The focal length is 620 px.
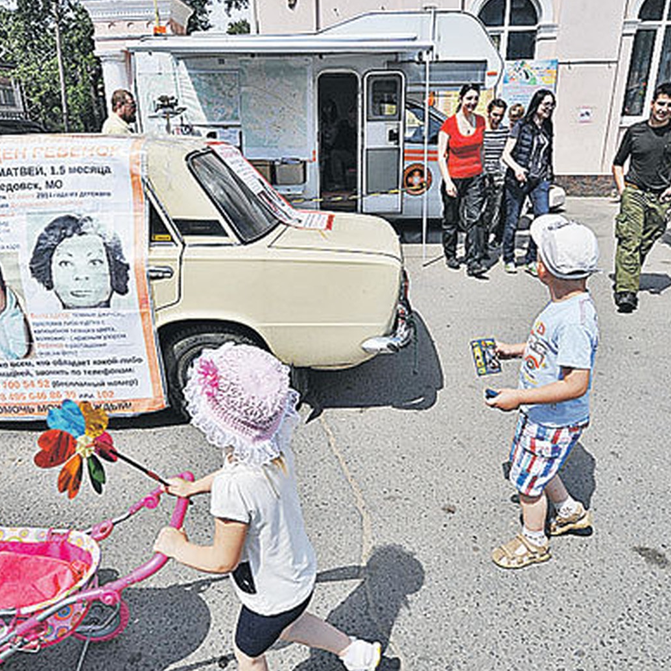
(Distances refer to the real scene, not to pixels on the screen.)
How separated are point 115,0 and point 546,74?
9979 mm

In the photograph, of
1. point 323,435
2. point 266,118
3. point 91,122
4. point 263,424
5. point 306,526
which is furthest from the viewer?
point 91,122

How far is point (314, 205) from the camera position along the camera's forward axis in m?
9.26

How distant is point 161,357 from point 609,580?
2.67m

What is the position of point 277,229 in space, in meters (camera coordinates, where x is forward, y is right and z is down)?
(4.04, -0.38, -0.69)

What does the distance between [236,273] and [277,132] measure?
585cm

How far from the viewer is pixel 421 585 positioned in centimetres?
283

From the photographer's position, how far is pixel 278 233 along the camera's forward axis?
399 cm

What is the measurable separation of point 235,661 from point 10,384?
225cm

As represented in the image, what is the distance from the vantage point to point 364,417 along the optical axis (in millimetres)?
4277

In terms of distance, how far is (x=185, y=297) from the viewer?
12.0 feet

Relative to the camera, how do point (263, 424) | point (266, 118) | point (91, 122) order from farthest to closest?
point (91, 122)
point (266, 118)
point (263, 424)

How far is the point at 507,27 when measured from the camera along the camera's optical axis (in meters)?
12.9

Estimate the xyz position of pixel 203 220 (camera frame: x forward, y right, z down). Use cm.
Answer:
(371, -79, -69)

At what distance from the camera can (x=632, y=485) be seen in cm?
355

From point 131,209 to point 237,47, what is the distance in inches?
214

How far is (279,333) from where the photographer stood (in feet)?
12.6

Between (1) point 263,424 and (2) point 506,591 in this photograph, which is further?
(2) point 506,591

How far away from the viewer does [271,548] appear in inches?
73.2

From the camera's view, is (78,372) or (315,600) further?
(78,372)

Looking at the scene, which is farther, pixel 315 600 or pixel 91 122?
pixel 91 122

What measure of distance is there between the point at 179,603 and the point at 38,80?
2370 centimetres

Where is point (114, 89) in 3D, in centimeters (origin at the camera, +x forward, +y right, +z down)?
(1491, -535, -594)
